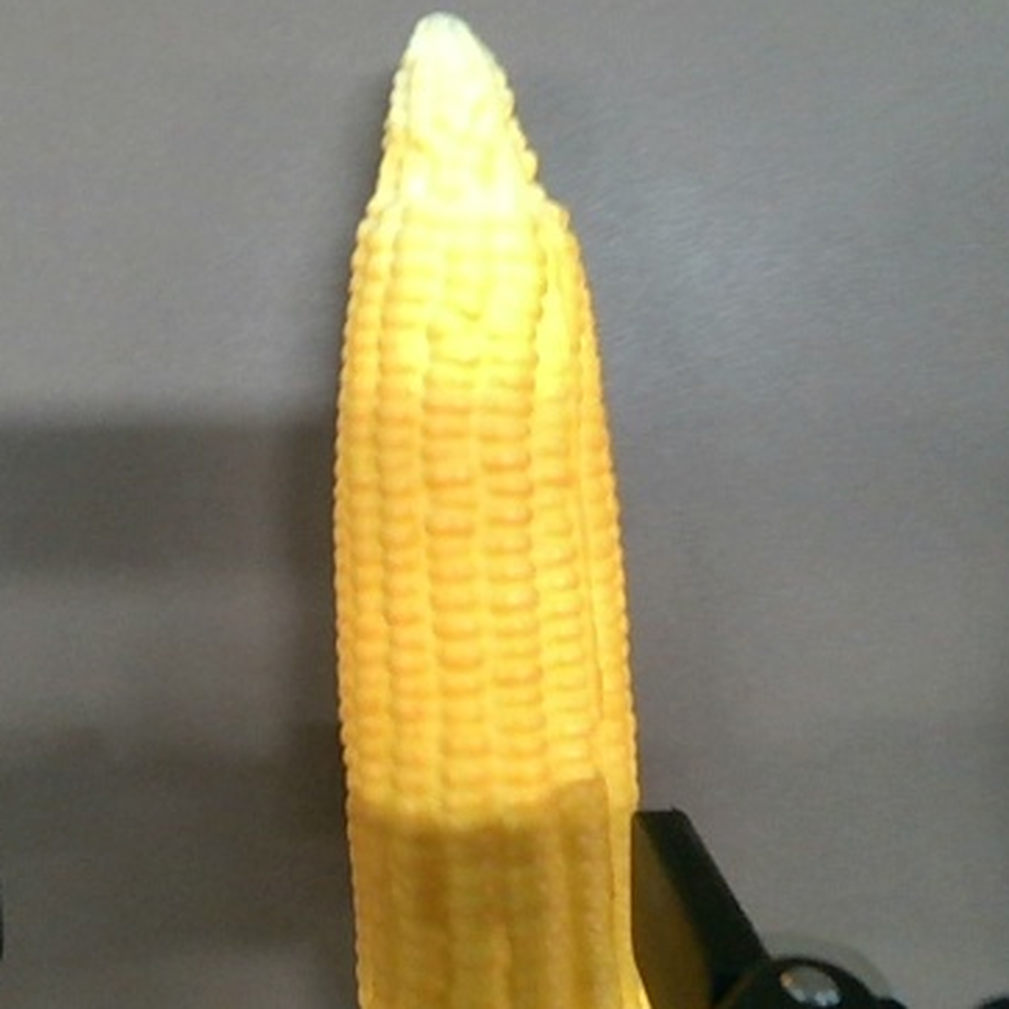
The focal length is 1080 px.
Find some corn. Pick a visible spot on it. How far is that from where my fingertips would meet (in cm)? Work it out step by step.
Where the fingertips would meet: at (316, 829), depth ~ 16.4 cm
Corn: at (485, 601), depth ~ 15.5 cm
Forward = object depth - fingertip depth = 15.5 - 16.4 = -0.9 cm
Right of the fingertips ~ 2.5 cm
Down from the fingertips ~ -3.6 cm
Total distance = sqrt(forward**2 + right**2 + down**2) = sqrt((-0.9)**2 + 2.5**2 + (-3.6)**2) = 4.5 cm
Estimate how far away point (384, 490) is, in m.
0.16
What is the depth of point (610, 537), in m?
0.17
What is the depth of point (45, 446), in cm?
18.8
